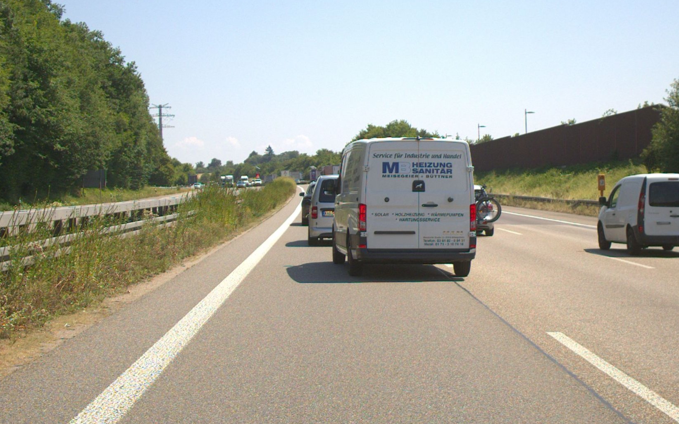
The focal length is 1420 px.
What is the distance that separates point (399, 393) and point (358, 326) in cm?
495

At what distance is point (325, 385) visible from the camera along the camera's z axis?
11.0 m

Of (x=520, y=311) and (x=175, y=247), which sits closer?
(x=520, y=311)

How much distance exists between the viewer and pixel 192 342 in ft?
45.4

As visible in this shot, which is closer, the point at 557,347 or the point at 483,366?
the point at 483,366

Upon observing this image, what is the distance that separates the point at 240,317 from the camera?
1651cm

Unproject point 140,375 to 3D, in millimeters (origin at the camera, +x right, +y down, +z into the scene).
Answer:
(-1621, 1323, 11543)

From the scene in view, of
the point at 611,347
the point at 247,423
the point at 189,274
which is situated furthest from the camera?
the point at 189,274

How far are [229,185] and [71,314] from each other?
29459 mm

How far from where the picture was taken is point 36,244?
56.7ft

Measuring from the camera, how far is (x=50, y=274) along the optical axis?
1795 cm

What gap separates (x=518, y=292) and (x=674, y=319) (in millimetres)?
4194

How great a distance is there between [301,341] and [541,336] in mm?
2491

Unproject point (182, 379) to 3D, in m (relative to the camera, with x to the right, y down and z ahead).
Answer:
(-1.25, 1.33, 11.26)

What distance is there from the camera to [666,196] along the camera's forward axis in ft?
97.1

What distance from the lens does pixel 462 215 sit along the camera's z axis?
21.6 m

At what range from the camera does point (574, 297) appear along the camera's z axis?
19.6 m

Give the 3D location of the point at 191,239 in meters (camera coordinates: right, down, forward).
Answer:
(-3.23, 0.59, 30.97)

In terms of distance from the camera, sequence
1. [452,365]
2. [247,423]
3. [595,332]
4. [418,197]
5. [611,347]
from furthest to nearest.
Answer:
[418,197] → [595,332] → [611,347] → [452,365] → [247,423]

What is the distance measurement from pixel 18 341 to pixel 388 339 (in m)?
3.65

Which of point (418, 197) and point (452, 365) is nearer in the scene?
point (452, 365)

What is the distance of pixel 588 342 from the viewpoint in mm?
13998

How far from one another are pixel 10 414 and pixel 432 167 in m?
12.7
